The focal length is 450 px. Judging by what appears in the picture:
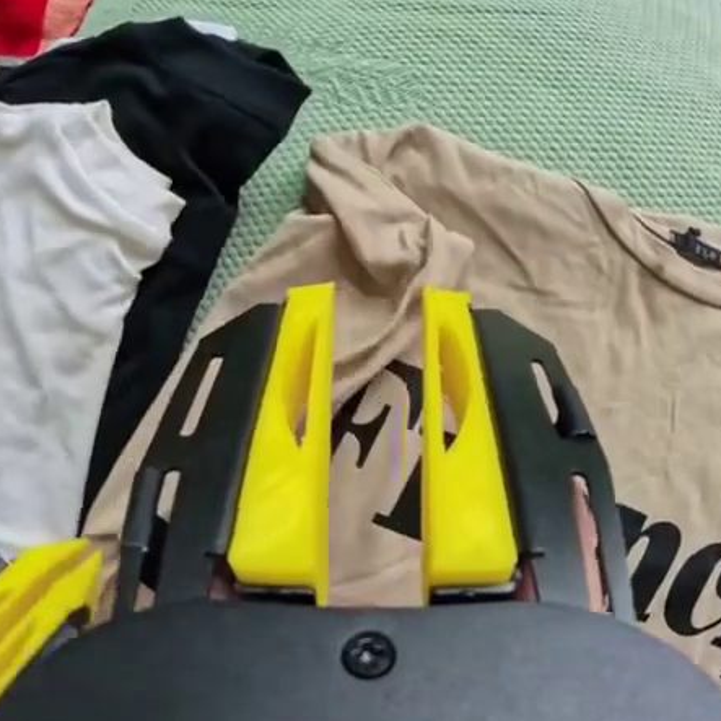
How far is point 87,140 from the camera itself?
0.238 m

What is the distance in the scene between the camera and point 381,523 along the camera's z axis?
0.923 ft

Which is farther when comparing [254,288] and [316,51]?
[316,51]

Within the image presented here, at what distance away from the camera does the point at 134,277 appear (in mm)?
245

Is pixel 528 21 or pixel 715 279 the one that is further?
pixel 528 21

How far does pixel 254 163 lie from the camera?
25.4 cm

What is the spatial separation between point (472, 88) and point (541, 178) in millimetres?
99

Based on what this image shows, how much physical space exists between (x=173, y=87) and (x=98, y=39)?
0.093m

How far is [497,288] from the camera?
28.3 cm

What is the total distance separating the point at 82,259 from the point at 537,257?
283 mm

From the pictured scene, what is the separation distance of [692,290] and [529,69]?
0.210 meters

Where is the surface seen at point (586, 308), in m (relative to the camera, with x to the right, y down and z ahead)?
(0.147, -0.032, 0.273)

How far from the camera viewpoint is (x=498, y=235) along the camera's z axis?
277 millimetres

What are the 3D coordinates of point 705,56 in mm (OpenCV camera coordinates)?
(315, -270, 279)

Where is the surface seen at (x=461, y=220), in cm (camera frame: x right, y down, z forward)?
(6.6, -9.1, 28.3)

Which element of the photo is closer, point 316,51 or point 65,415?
point 65,415

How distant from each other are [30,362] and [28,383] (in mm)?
15

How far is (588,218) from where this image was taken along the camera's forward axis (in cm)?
26.3

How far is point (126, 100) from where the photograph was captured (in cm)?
24.1

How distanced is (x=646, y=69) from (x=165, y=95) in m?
0.373

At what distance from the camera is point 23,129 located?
0.245 meters
